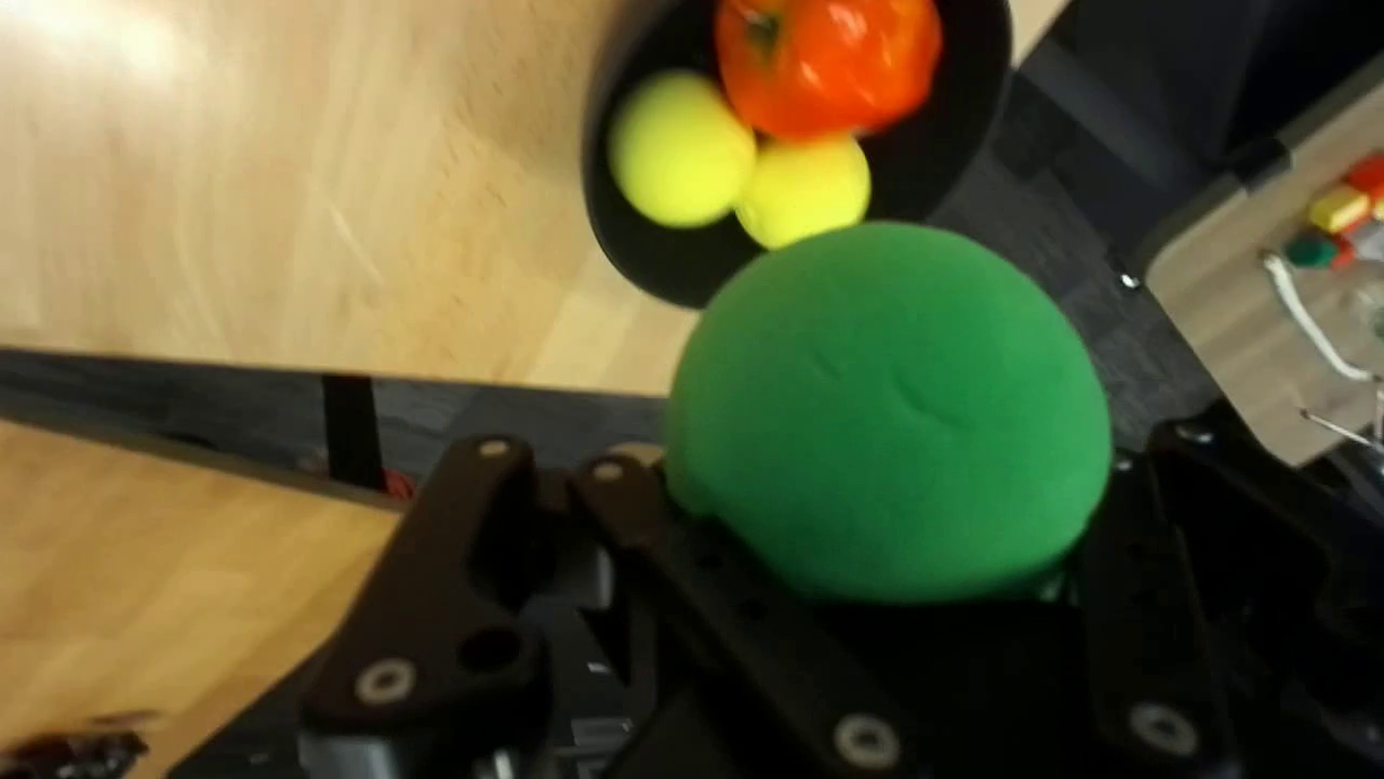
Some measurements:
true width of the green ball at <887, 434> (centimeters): 6.2
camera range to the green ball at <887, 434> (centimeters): 10.3
